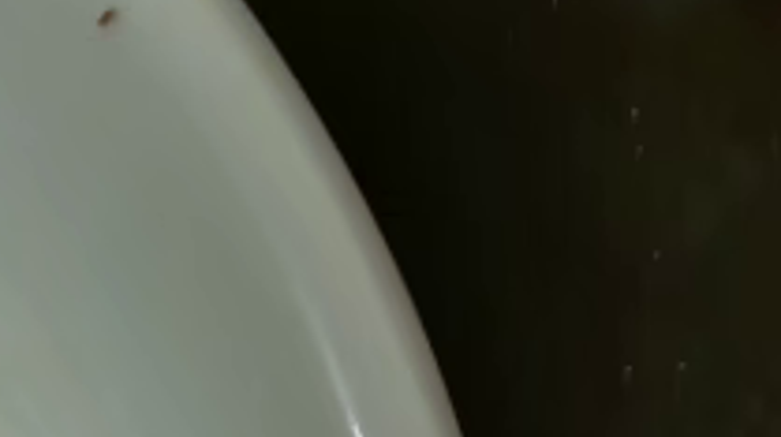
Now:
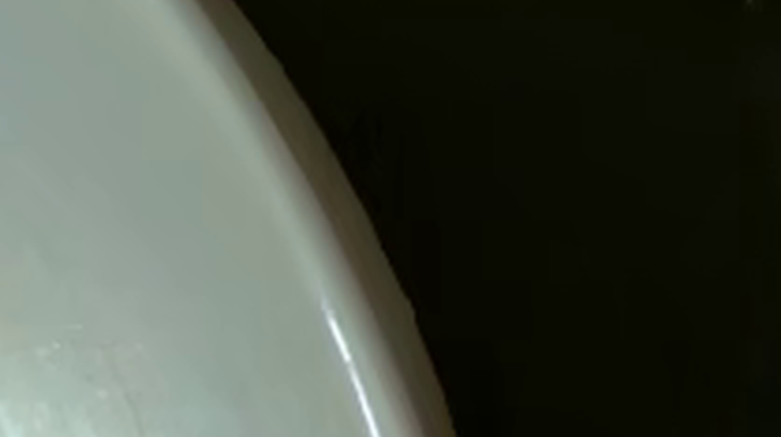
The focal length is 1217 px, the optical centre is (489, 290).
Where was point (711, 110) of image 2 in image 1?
[604, 30]
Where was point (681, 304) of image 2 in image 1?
[592, 217]
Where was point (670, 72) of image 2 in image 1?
[563, 0]
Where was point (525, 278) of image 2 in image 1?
[441, 211]
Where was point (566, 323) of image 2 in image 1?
[484, 249]
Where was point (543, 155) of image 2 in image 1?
[451, 89]
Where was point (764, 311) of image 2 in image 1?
[668, 214]
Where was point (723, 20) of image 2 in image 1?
out of view
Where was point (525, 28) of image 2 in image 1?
out of view
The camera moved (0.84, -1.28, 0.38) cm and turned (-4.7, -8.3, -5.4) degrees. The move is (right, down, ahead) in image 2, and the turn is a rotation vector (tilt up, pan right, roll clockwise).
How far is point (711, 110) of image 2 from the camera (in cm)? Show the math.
In image 1: (604, 30)
Lens distortion: small
With the camera's turn undone = (604, 30) rotated by (4.7, 8.3, 5.4) degrees = (820, -64)
Shift in y = -64 − 110 = -174 px
Pixels from centre = -64 − 290 = -354 px
Depth = (focal length × move down − pixels from centre × move ahead) / shift = (1217 × (-1.28) − (-354) × 0.38) / (-174) = (-1557.76 − (-134.52)) / (-174) = -1423.24 / (-174) = 8.2 cm
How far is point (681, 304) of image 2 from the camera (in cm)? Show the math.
In image 1: (592, 217)
Lens distortion: small
With the camera's turn undone = (592, 217) rotated by (4.7, 8.3, 5.4) degrees = (786, 132)
Shift in y = 132 − 304 = -172 px
Pixels from centre = 132 − 290 = -158 px
Depth = (focal length × move down − pixels from centre × move ahead) / shift = (1217 × (-1.28) − (-158) × 0.38) / (-172) = (-1557.76 − (-60.04)) / (-172) = -1497.72 / (-172) = 8.7 cm
